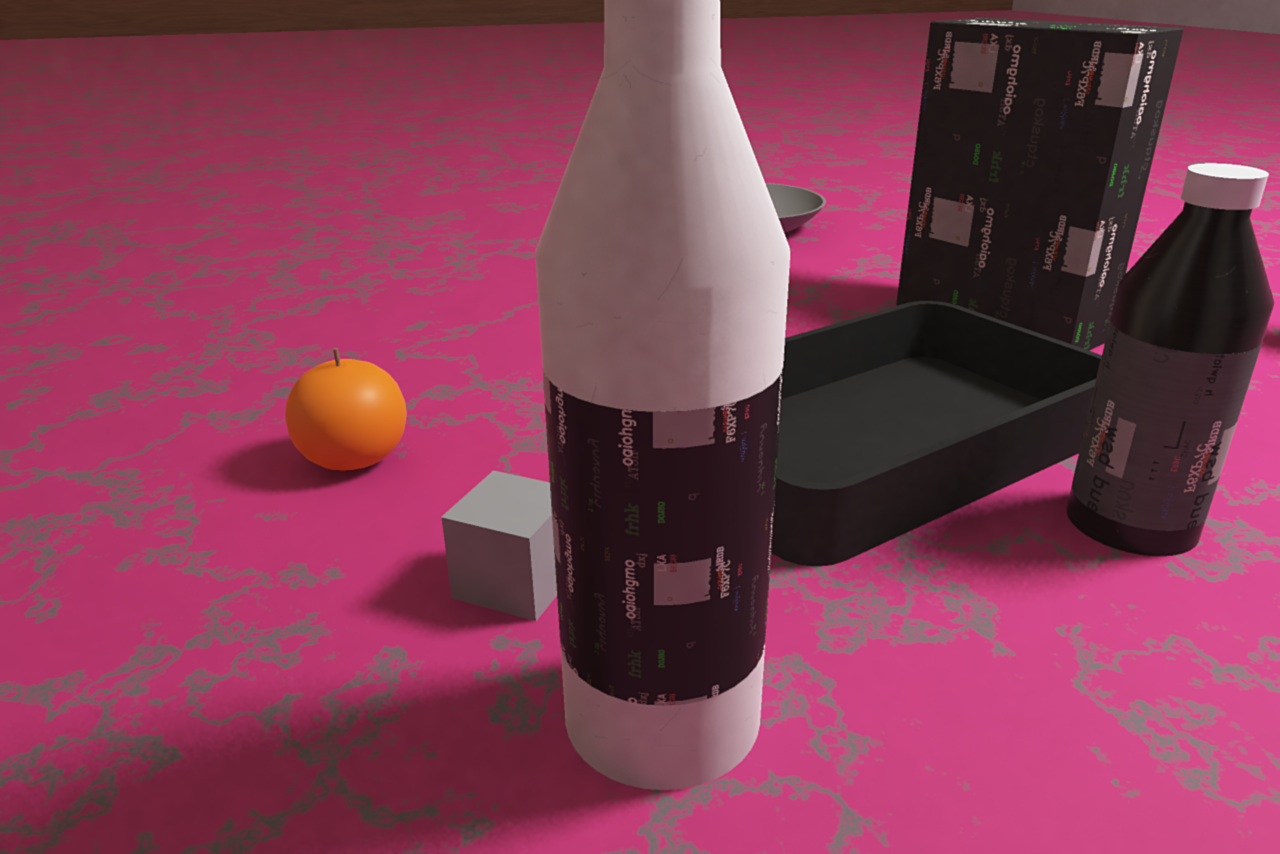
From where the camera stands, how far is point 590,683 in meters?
0.319

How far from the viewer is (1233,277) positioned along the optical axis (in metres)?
0.395

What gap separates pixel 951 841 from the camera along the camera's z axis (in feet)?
1.015

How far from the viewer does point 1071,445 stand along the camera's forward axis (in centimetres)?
53.5

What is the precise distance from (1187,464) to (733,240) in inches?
11.72

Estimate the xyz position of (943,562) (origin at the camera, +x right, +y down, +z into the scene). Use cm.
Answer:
(14.7, 6.6, 44.9)

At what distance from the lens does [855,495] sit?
0.435 meters

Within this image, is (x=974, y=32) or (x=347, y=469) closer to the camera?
(x=347, y=469)

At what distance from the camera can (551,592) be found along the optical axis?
16.68 inches

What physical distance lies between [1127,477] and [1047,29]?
0.331 m

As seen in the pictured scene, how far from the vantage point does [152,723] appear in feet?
1.185

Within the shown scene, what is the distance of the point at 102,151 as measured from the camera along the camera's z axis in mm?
1422

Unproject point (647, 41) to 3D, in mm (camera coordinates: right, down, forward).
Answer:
(2, -99, 238)

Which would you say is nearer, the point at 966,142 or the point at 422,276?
the point at 966,142

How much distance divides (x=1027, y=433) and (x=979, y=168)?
261 mm

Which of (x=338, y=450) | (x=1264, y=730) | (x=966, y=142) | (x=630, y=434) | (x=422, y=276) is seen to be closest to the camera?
(x=630, y=434)

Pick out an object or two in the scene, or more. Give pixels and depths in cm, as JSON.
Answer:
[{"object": "box", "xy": [1033, 168], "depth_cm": 64.3}, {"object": "cube", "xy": [502, 546], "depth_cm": 40.2}]

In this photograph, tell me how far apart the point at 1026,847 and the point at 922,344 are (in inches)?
16.29
